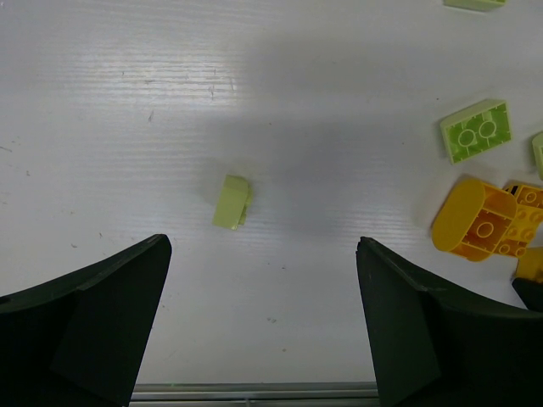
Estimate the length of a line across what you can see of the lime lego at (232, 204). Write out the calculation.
Real size ≈ 4.4 cm
Edges: (226, 228), (241, 176)
Size in pixels = √((241 - 226)² + (228 - 176)²) = 54 px
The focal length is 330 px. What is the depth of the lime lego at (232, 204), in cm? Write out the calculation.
Distance from the camera = focal length · real size / size in pixels = 330 · 4.4 / 54 = 26.9 cm
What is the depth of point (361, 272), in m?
0.135
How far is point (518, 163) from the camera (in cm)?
27.6
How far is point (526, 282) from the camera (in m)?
0.296
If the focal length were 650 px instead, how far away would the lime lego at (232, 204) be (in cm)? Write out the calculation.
Distance from the camera = focal length · real size / size in pixels = 650 · 4.4 / 54 = 53.0 cm
